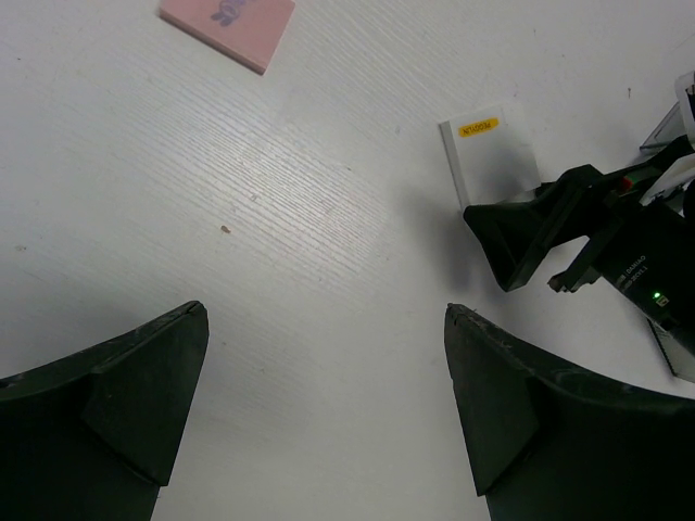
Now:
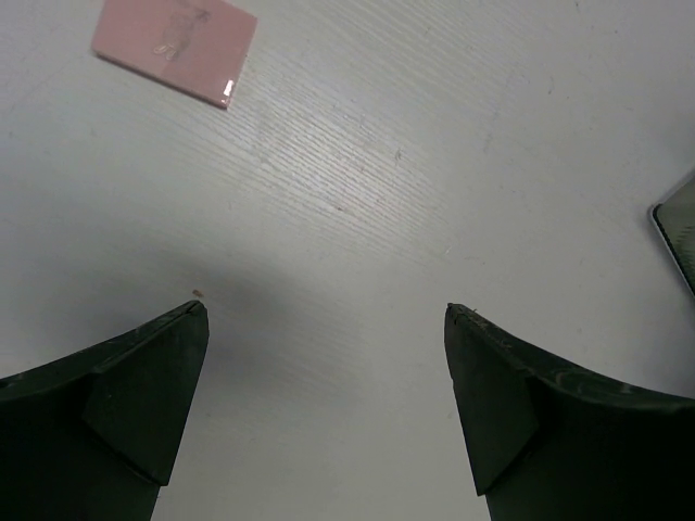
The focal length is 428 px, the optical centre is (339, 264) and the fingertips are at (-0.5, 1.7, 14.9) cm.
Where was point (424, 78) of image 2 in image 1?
[420, 71]
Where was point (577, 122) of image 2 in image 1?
[535, 121]
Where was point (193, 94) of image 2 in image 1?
[237, 59]
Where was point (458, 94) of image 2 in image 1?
[445, 88]
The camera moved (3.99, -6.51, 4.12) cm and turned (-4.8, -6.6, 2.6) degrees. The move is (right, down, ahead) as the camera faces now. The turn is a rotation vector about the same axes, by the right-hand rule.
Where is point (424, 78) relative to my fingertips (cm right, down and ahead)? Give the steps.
In image 1: (420, 71)
Lens distortion: small
Corrected for the turn = (420, 71) rotated by (4.8, 6.6, -2.6) degrees = (467, 15)
Disparity in y = 15 - 78 = -63 px
Pixels from centre = 15 - 264 = -249 px
Depth = (focal length * move down - pixels from centre * move ahead) / disparity = (428 * (-6.51) - (-249) * 4.12) / (-63) = (-2786.28 - (-1025.88)) / (-63) = -1760.4 / (-63) = 27.9 cm
Right of the camera = (x - centre x) * depth / focal length = (424 - 339) * 27.9 / 428 = 5.5 cm
Down from the camera = (y - centre y) * depth / focal length = (78 - 264) * 27.9 / 428 = -12.1 cm
From the fingertips = (right, down, depth) - fingertips = (5.5, -12.1, 27.9) - (-0.5, 1.7, 14.9) = (6.0, -13.8, 13.0) cm
Between the fingers? no
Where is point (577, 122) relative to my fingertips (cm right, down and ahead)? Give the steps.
In image 1: (535, 121)
Lens distortion: small
Corrected for the turn = (535, 121) rotated by (4.8, 6.6, -2.6) degrees = (598, 58)
Disparity in y = 58 - 122 = -64 px
Pixels from centre = 58 - 264 = -206 px
Depth = (focal length * move down - pixels from centre * move ahead) / disparity = (428 * (-6.51) - (-206) * 4.12) / (-64) = (-2786.28 - (-848.72)) / (-64) = -1937.56 / (-64) = 30.3 cm
Right of the camera ≈ 17.1 cm
Down from the camera ≈ -10.2 cm
From the fingertips = (right, down, depth) - fingertips = (17.1, -10.2, 30.3) - (-0.5, 1.7, 14.9) = (17.6, -11.9, 15.4) cm
Between the fingers? no
